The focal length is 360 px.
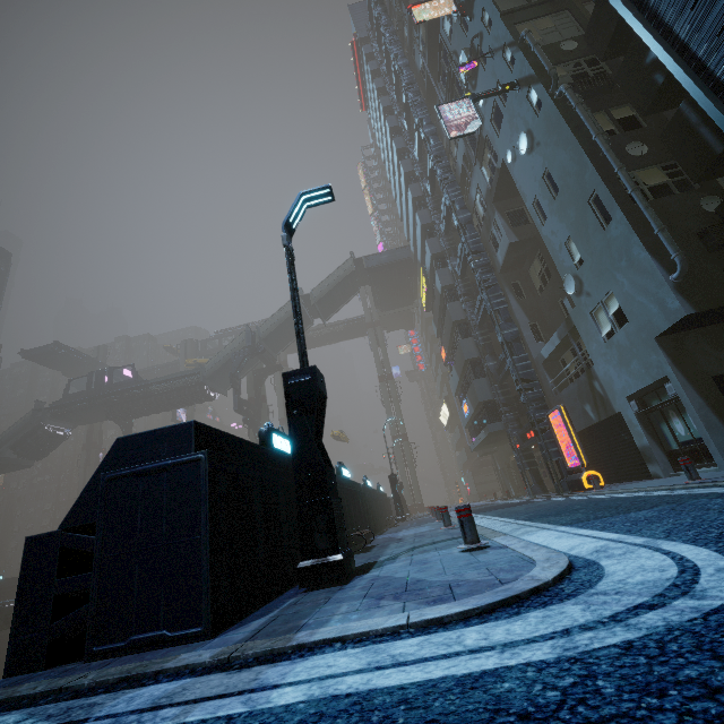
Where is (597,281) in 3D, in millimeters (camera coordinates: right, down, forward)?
(8643, -2964, 13266)

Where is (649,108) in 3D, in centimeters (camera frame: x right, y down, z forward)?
(896, -790, 1127)

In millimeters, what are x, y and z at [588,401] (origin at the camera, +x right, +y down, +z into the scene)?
(9917, 1706, 15828)

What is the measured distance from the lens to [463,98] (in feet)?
51.7

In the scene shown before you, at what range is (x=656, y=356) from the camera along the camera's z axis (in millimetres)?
11266

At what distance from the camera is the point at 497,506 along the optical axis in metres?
18.2

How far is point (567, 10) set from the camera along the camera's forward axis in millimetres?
15328

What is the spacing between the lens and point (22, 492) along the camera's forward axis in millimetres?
75875

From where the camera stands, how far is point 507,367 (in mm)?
19531

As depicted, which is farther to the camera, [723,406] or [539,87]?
[539,87]

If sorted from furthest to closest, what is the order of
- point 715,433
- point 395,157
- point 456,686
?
point 395,157, point 715,433, point 456,686

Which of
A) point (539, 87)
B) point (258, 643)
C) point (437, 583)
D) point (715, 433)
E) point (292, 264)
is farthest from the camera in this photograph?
point (539, 87)

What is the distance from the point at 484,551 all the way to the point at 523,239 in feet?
63.6

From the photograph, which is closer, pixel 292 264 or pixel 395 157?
pixel 292 264

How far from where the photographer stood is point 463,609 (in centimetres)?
243

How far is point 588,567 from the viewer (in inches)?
121

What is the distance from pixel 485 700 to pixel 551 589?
1.62 metres

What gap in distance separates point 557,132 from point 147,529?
1720 centimetres

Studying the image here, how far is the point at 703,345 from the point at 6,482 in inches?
4401

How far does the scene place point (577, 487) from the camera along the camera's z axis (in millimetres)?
14414

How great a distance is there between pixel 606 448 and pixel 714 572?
15825mm

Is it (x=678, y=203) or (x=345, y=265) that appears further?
(x=345, y=265)

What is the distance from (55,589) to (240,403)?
34532 millimetres
